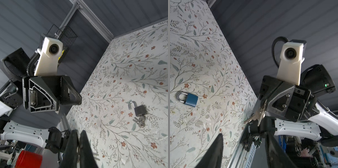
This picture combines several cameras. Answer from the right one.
Distance from the fingertips to the blue padlock at pixel column 189, row 99: 28cm.
